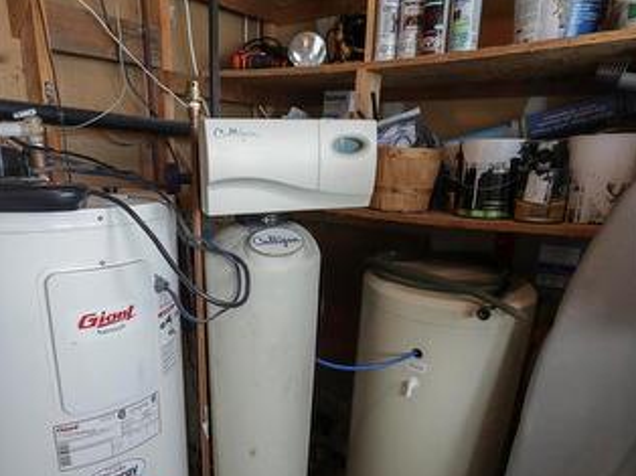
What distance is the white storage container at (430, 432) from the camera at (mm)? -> Looks like 1355 mm.
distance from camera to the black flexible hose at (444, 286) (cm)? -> Close to 124.1 cm.
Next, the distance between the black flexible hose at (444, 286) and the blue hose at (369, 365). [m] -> 0.283 m or so.
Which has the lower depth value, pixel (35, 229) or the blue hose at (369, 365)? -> Looks like pixel (35, 229).
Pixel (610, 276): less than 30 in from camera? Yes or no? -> No
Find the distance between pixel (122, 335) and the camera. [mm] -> I'd say 946 mm.
